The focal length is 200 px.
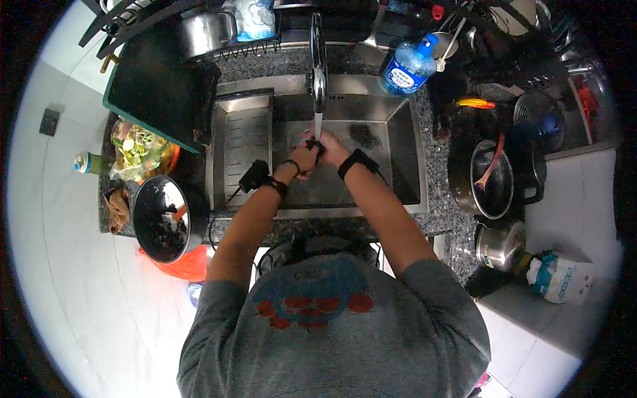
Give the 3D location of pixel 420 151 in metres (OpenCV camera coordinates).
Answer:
(0.321, -0.134, 0.567)

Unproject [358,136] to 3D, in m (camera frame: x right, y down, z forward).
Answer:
(0.154, -0.222, 0.744)

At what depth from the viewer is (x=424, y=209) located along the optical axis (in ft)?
1.846

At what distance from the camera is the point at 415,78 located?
445 millimetres

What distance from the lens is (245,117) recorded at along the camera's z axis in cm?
60.1

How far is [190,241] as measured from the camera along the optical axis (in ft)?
1.614

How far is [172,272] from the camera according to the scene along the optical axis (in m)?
0.768

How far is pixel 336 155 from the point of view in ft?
1.565

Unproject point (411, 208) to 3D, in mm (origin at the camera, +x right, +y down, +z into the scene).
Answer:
(284, 43, 569)

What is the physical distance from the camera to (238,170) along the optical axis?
0.597 meters

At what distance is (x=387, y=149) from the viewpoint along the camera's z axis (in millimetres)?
733

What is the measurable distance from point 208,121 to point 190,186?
8.31 inches

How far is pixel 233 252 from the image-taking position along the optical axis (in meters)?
0.271
